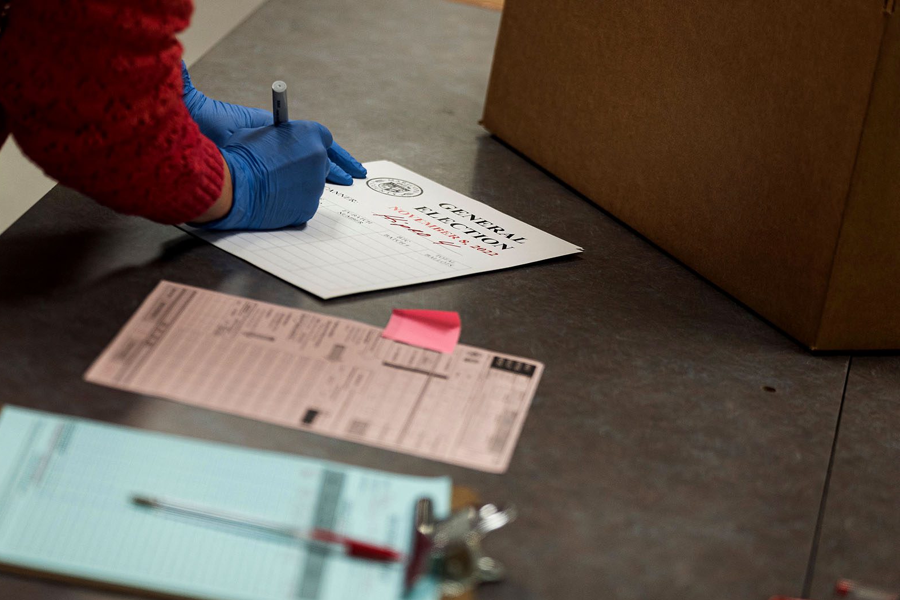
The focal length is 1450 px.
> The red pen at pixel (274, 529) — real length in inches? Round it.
6 in
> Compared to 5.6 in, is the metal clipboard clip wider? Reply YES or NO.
NO
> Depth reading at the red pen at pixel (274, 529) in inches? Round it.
31 in
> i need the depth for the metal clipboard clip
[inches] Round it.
31 in
